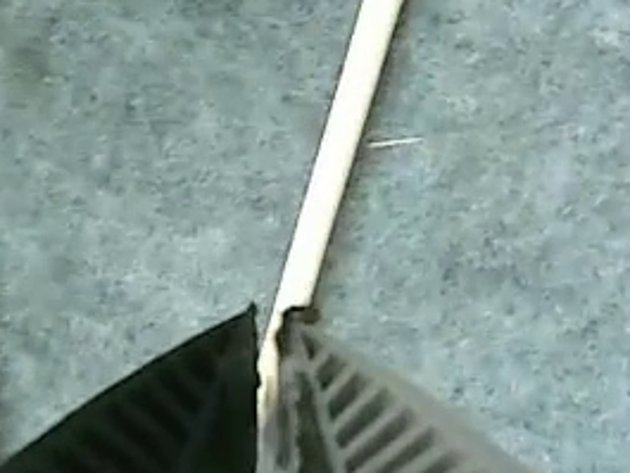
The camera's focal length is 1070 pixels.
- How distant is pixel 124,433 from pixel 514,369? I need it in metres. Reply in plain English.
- About 0.103 m.
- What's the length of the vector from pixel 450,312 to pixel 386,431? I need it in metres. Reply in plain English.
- I get 0.081 m.
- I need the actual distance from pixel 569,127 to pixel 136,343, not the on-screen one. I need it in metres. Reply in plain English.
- Approximately 0.084 m.
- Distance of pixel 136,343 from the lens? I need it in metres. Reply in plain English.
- Roughly 0.192 m from the viewpoint.
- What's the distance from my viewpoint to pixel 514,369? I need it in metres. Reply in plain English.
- Pixel 514,369 sits about 0.196 m away.
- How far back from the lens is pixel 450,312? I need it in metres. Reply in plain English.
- 0.190 m.
